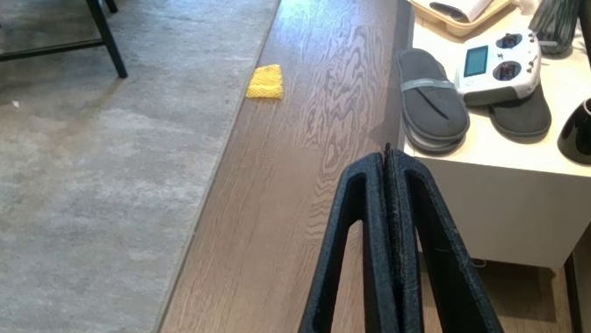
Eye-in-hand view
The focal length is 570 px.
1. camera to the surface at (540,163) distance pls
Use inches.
38.9 in
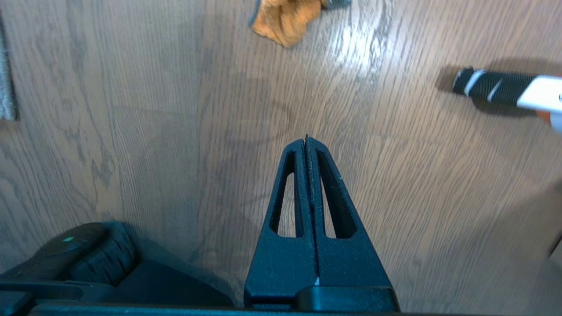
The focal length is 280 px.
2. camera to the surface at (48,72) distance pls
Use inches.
16.0 in
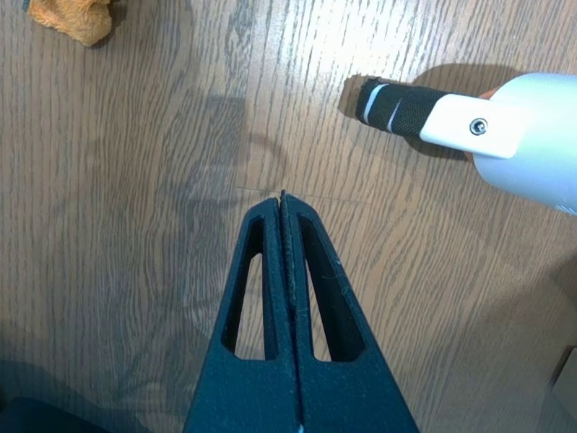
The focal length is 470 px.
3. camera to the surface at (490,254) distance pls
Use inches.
18.2 in
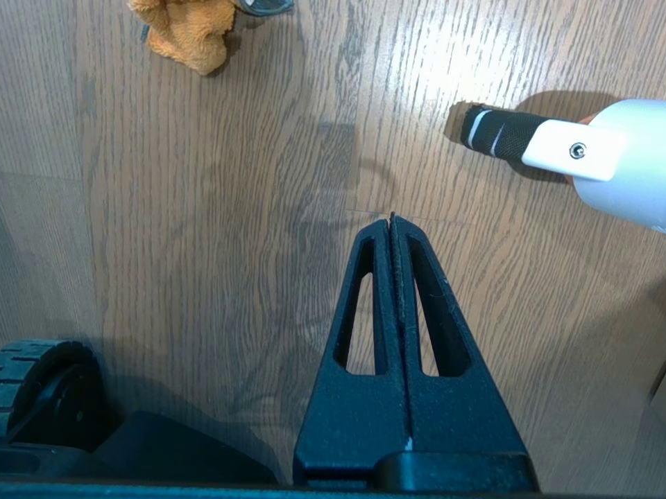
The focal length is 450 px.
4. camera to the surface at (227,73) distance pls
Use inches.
15.1 in
